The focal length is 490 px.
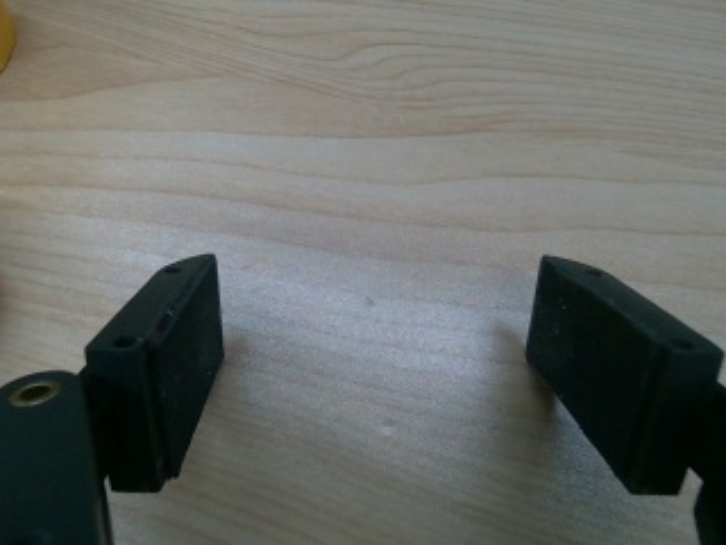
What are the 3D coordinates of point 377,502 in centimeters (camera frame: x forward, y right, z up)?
(9.1, 0.3, -4.2)

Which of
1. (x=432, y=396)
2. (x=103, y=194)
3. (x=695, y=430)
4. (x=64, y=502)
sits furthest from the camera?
(x=103, y=194)

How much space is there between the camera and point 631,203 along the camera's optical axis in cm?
12.9

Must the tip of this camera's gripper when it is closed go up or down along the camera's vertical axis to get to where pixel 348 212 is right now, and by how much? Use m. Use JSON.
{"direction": "up", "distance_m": 0.021}

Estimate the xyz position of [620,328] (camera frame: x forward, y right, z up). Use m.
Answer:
(0.071, 0.036, -0.008)

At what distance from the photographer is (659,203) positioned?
0.129m

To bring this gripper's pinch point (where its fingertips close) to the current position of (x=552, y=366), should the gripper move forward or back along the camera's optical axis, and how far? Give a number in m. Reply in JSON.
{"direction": "back", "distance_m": 0.026}

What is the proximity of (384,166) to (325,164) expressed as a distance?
0.051 feet

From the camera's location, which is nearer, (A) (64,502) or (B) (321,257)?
(A) (64,502)

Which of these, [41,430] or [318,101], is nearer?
[41,430]

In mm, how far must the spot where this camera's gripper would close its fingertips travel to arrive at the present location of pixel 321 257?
16

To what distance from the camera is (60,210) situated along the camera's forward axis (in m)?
0.119

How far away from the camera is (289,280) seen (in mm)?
112

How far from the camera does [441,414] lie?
100 mm

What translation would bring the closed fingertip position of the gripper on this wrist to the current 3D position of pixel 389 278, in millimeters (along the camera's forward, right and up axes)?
(1, 4, 5)

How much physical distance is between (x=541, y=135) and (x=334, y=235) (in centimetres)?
6.6

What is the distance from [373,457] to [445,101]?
10.0 centimetres

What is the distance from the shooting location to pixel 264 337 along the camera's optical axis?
0.346 ft

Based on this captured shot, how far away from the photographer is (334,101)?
141mm

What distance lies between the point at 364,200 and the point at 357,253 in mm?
15

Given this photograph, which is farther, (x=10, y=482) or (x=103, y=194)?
(x=103, y=194)

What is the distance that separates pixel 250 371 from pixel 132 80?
98 mm

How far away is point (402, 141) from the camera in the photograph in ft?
0.441

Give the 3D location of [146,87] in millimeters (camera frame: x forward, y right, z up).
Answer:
(140, -64, 54)

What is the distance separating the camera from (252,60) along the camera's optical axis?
5.82 inches

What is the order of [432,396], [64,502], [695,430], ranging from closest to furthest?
[64,502]
[695,430]
[432,396]
